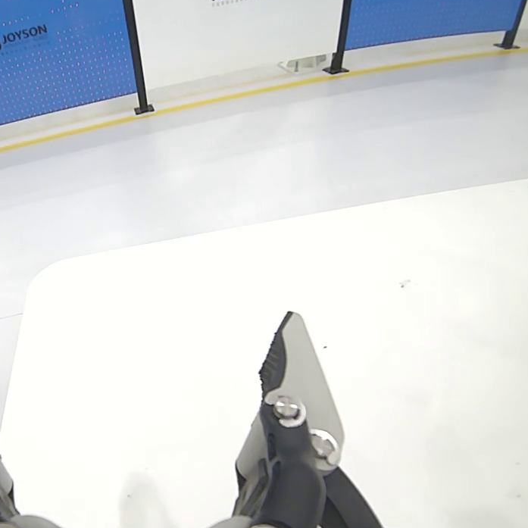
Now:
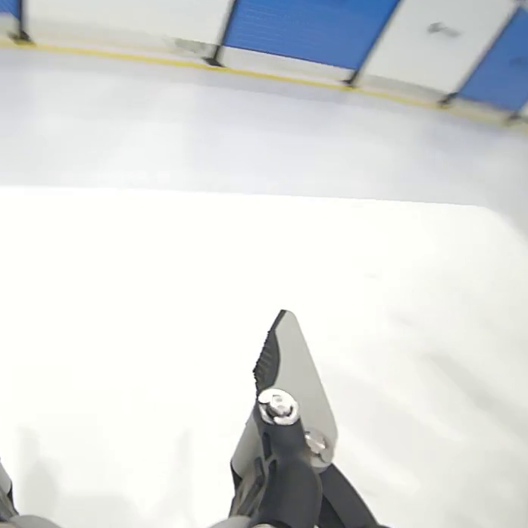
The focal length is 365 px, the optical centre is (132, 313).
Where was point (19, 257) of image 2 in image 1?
[171, 302]
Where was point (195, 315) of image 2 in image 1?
[353, 336]
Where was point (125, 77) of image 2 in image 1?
[244, 113]
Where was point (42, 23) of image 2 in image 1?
[160, 91]
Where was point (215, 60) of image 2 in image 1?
[338, 68]
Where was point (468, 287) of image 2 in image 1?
out of view
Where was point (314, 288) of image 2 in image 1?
[501, 289]
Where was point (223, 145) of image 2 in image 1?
[364, 149]
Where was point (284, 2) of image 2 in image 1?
out of view
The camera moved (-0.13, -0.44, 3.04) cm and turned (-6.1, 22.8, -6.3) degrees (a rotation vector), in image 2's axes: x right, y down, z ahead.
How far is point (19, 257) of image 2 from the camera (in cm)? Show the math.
Match in image 1: (171, 302)
Lens distortion: small
Corrected for the turn = (171, 302) rotated by (6.1, -22.8, 6.3) degrees = (26, 257)
Disparity in x = 26 − 19 = 7 px, too small to triangulate
Depth ≈ 32.1 cm
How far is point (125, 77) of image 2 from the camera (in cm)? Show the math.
Match in image 1: (244, 113)
Lens distortion: too large to triangulate
Depth ≈ 222.5 cm
